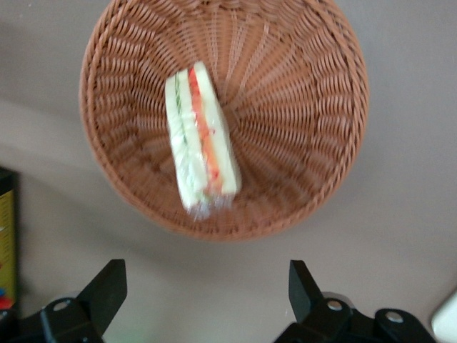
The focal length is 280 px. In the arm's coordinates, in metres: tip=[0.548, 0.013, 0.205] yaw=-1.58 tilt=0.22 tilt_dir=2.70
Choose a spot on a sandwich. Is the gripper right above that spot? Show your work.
Sandwich: pixel (203, 150)
Where the gripper would land: (224, 201)
Offset right in the picture ≈ -0.020 m
Offset up in the picture ≈ 0.041 m
Picture right, in the arm's axes = (cos(yaw), sin(yaw)) = (cos(-1.58), sin(-1.58)) = (-0.009, -1.000)
Picture up, in the arm's axes = (-sin(yaw), cos(yaw)) = (1.000, -0.009)
Move = offset right × picture right + offset up × picture up = -0.020 × (-0.009, -1.000) + 0.041 × (1.000, -0.009) = (0.041, 0.020) m
Goal = tip + move = (0.548, 0.013) + (0.041, 0.020) = (0.589, 0.033) m
Distance to move = √(0.041² + 0.020²) = 0.046 m
Lined up (within 0.02 m)? 0.046 ≥ 0.02, so no
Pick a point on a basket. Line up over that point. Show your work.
Basket: pixel (300, 107)
Where the gripper would land: (224, 201)
Offset right in the picture ≈ 0.076 m
Offset up in the picture ≈ 0.066 m
Picture right, in the arm's axes = (cos(yaw), sin(yaw)) = (cos(-1.58), sin(-1.58)) = (-0.009, -1.000)
Picture up, in the arm's axes = (-sin(yaw), cos(yaw)) = (1.000, -0.009)
Move = offset right × picture right + offset up × picture up = 0.076 × (-0.009, -1.000) + 0.066 × (1.000, -0.009) = (0.065, -0.077) m
Goal = tip + move = (0.548, 0.013) + (0.065, -0.077) = (0.613, -0.064) m
Distance to move = √(0.065² + (-0.077)²) = 0.101 m
Already lined up (within 0.02 m)? 0.101 ≥ 0.02, so no
